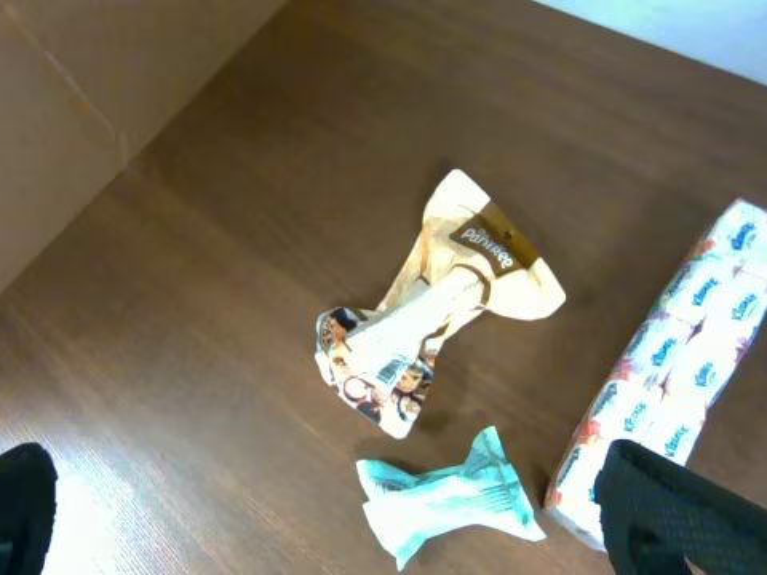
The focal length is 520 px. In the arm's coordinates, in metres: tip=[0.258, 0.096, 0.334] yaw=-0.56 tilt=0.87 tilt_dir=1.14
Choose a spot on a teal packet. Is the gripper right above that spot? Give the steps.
Teal packet: at (470, 494)
Going straight down, the gripper lands at: (409, 502)
Gap right in the image ≈ 0.043 m
Gap up in the image ≈ 0.005 m
Image right, in the arm's axes = (cos(yaw), sin(yaw)) = (cos(-0.56), sin(-0.56)) = (0.847, -0.531)
Image up, in the arm's axes = (-sin(yaw), cos(yaw)) = (0.531, 0.847)
Move = gap right · image right + gap up · image up = 0.043 · (0.847, -0.531) + 0.005 · (0.531, 0.847) = (0.039, -0.019) m
New position = tip + move = (0.258, 0.096) + (0.039, -0.019) = (0.297, 0.077) m
Length of the move = √(0.039² + (-0.019)²) = 0.043 m
Lined up (within 0.02 m)? 0.043 ≥ 0.02, so no
